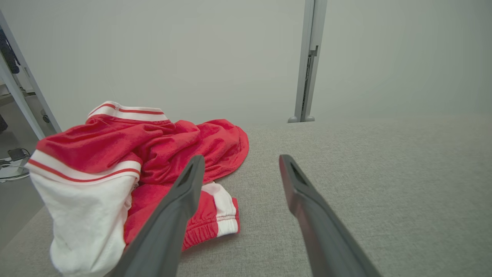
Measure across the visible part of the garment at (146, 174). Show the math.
True size ≈ 27.0 cm
Opposite edges: (46, 206), (248, 143)
Apparent size = √((248 − 46)² + (206 − 143)²) = 212 px
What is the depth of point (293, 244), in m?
0.186
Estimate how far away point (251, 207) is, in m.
0.226
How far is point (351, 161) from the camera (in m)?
0.291
